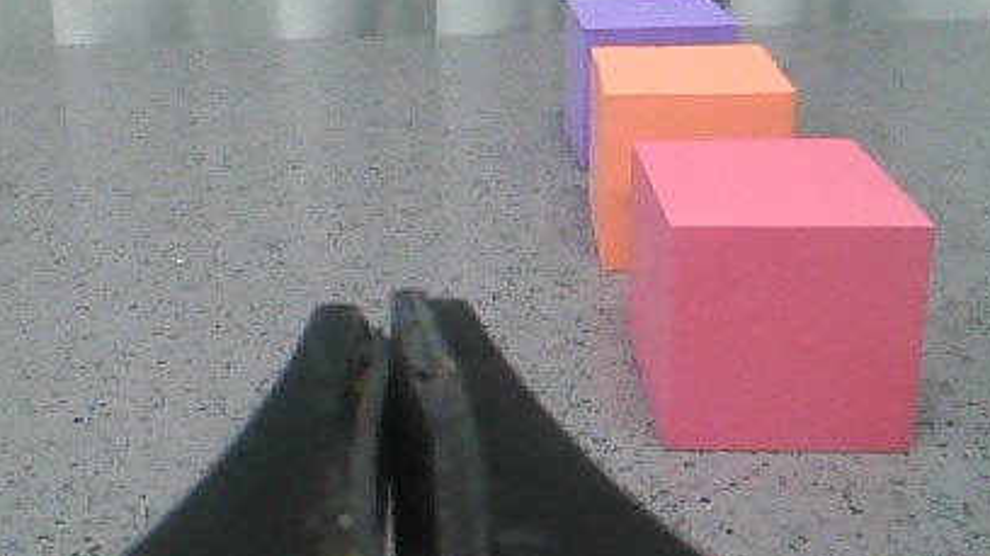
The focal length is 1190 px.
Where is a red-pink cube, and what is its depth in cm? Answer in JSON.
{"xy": [784, 256], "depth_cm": 27.9}
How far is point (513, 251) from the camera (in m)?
0.415
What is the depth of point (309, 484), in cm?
8.3
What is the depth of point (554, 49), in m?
0.674
